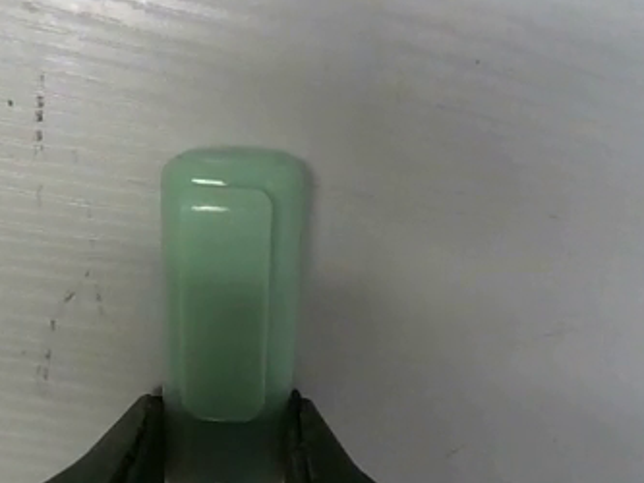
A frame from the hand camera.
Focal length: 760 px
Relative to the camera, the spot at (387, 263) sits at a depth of 0.142 m.
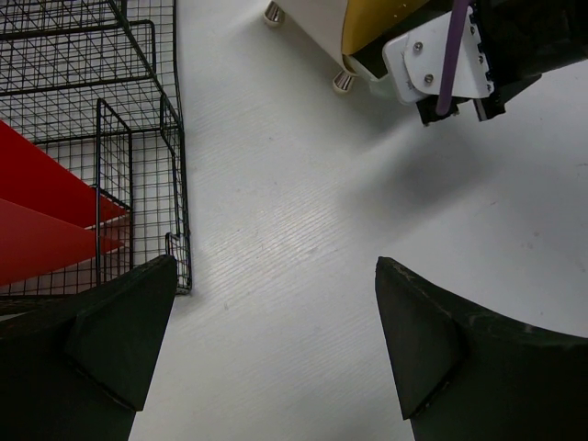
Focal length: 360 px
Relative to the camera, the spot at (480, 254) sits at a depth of 0.368 m.
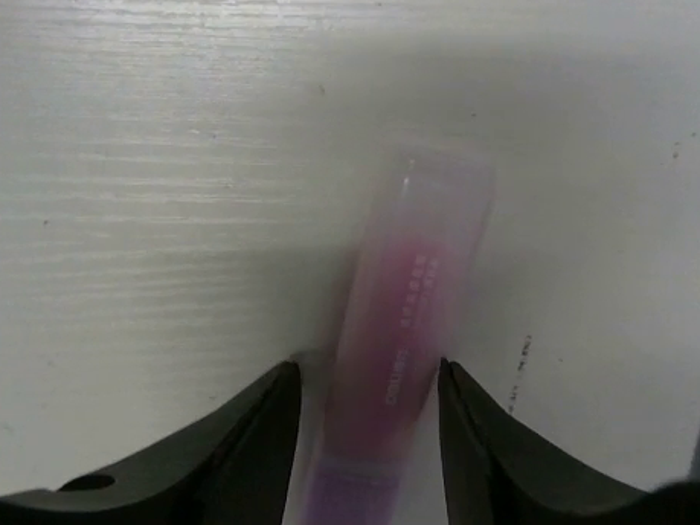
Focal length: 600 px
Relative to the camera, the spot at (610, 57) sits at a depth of 0.127 m.
